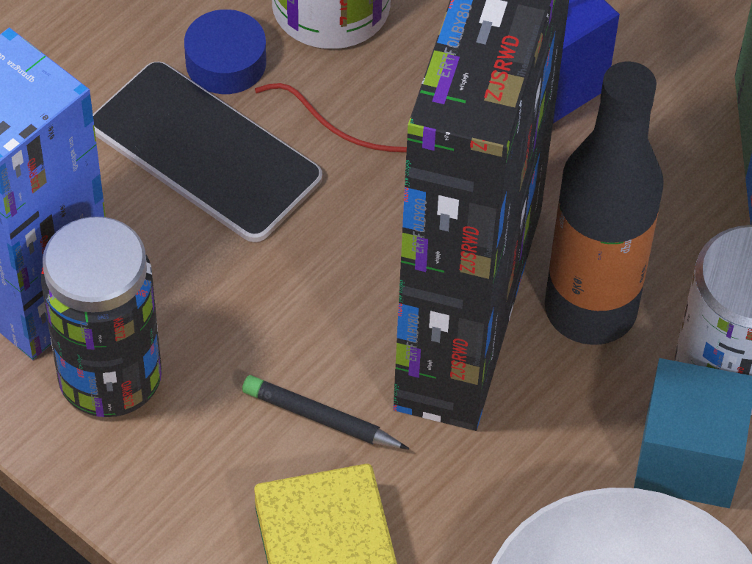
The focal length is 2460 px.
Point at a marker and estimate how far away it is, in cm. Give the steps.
Position in the image: (319, 413)
Opposite edges: (243, 382), (408, 448)
Size in pixels = sqrt((408 - 243)^2 + (448 - 382)^2) = 178 px
Physical size: about 11.1 cm
Distance from the camera = focal length * physical size / size in pixels = 2460 * 11.1 / 178 = 153.4 cm
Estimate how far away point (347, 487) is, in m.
1.469
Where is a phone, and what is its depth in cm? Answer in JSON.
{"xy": [206, 151], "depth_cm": 162.6}
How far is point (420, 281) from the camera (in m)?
1.401
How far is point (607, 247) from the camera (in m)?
1.468
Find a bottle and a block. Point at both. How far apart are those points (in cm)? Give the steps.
Bottle: at (606, 215), depth: about 144.2 cm
Block: at (695, 432), depth: about 145.7 cm
Offset in the image plane: about 13.9 cm
Depth offset = 145.7 - 144.2 = 1.5 cm
Distance = sqrt(offset in the image plane^2 + depth offset^2) = sqrt(13.9^2 + 1.5^2) = 14.0 cm
